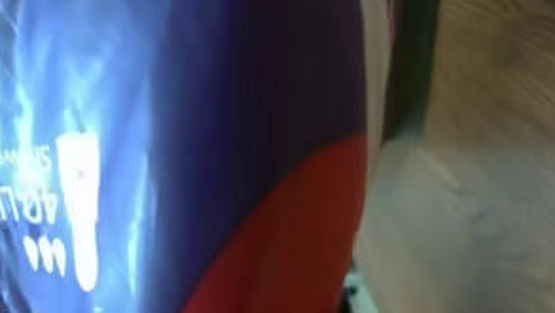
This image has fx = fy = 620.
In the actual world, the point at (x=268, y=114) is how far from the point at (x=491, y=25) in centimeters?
41.7 centimeters.

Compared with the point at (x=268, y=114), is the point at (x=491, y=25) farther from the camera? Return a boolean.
True

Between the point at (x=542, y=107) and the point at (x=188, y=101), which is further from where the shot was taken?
The point at (x=542, y=107).

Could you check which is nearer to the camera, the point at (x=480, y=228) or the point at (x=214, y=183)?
The point at (x=214, y=183).

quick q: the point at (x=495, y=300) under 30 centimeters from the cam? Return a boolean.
False

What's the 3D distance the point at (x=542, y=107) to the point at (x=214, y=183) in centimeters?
37.0 centimeters.

